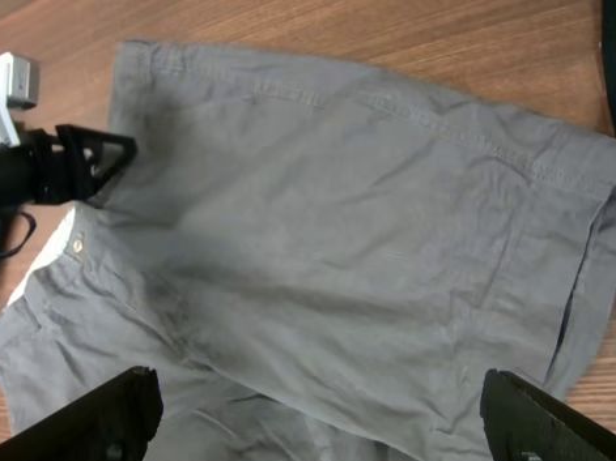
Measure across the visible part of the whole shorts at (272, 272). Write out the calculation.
True size: about 53.4 cm
Edges: (67, 214), (591, 362)
Apparent size = sqrt((591 - 67)^2 + (362 - 214)^2) = 544 px
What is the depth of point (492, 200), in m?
0.33
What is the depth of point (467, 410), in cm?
31.5
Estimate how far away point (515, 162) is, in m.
0.33
